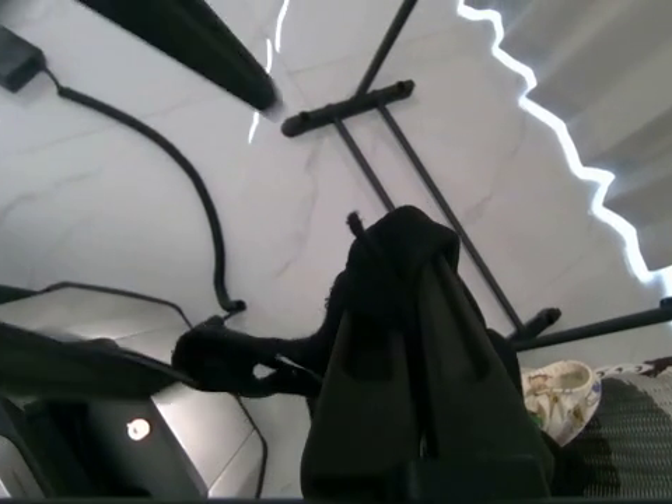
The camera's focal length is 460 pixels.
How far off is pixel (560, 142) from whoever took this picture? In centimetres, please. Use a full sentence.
The z-distance from the camera to pixel (560, 142) is 129.9 cm.
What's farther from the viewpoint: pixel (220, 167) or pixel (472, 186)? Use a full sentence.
In terms of distance to the camera, between pixel (220, 167) and pixel (472, 186) the larger belongs to pixel (472, 186).
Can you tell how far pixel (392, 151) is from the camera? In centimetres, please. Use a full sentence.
By my estimate, pixel (392, 151) is 117.2 cm from the camera.
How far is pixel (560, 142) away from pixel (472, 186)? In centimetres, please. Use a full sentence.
As the crow flies, pixel (560, 142) to pixel (472, 186) is 33.8 cm.
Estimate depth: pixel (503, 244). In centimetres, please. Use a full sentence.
The camera sees pixel (503, 244) at a depth of 118.9 cm.
